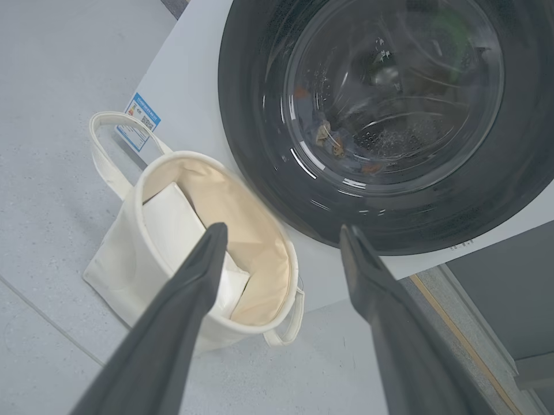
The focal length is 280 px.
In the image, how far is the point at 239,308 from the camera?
0.51 metres

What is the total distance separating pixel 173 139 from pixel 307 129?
271mm

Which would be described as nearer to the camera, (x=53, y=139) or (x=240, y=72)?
(x=240, y=72)

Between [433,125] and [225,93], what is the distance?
32.5cm

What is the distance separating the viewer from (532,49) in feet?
0.98

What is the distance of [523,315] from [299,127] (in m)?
1.96

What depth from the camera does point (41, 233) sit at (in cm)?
47.2

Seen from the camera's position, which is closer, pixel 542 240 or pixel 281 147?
pixel 281 147

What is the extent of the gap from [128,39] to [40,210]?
2.116 ft

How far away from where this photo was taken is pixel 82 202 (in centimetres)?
54.0

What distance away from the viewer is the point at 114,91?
73.5 centimetres

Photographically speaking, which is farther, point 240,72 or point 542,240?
point 542,240

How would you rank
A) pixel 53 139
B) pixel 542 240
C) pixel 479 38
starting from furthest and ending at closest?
pixel 542 240
pixel 53 139
pixel 479 38

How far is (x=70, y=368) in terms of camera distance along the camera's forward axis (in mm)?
406

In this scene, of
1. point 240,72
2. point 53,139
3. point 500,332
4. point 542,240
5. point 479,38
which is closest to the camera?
point 479,38

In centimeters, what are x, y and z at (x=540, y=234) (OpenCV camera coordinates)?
(131.8, 13.1, 128.6)

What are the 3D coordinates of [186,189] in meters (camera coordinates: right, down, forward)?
(-0.173, -0.034, 0.558)

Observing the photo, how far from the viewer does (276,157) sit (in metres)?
0.48

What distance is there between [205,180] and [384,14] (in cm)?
39.0

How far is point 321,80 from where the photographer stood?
46.4 centimetres

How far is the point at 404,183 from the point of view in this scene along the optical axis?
1.528 feet

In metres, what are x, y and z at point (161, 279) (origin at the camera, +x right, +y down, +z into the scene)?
(-0.147, 0.092, 0.364)

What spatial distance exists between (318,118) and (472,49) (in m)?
0.23
